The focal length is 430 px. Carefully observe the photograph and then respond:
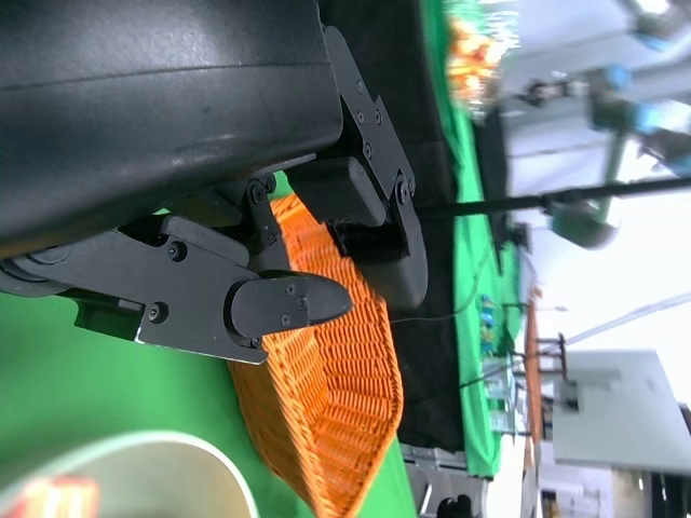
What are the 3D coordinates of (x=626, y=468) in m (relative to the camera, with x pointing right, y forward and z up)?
(0.750, 1.145, -0.572)

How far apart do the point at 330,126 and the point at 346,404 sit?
0.458 meters

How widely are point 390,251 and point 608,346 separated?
213.4 centimetres

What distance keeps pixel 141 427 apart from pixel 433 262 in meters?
0.676

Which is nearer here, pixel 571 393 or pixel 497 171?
pixel 497 171

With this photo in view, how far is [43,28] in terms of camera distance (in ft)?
0.154

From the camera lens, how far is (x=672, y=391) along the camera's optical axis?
1.322m

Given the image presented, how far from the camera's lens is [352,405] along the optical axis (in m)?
0.500

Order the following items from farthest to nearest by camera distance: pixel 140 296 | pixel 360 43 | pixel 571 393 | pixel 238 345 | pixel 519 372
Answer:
pixel 571 393 → pixel 519 372 → pixel 360 43 → pixel 238 345 → pixel 140 296

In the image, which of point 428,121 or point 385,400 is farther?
point 428,121

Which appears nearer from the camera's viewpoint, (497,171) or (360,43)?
(360,43)

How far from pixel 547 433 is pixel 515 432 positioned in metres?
0.377

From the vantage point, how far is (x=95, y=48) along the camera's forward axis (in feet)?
0.166

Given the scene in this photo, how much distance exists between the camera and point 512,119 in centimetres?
145.4

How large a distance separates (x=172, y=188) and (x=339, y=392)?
1.552 ft

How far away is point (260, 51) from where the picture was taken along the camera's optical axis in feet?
0.229

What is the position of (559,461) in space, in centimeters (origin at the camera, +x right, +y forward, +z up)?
(59.5, 120.6, -58.0)

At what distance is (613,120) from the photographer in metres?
1.166

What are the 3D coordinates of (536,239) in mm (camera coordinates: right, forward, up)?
(821, 1895, 94)

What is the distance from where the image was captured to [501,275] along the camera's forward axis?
1.244m

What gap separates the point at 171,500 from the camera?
26.3 centimetres

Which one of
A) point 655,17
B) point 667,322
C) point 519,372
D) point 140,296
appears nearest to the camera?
point 140,296

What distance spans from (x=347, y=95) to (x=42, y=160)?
7.4 centimetres
